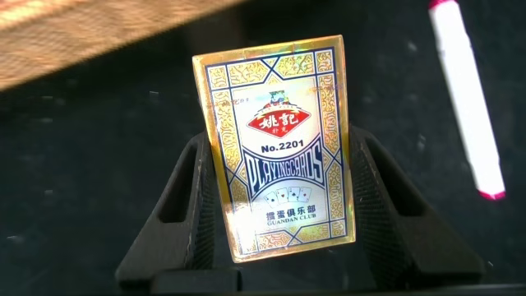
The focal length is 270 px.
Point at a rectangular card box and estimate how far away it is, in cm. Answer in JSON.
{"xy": [273, 90], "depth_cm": 10.3}
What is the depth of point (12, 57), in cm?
15.2
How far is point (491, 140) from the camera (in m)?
0.192
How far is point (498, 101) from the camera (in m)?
0.203
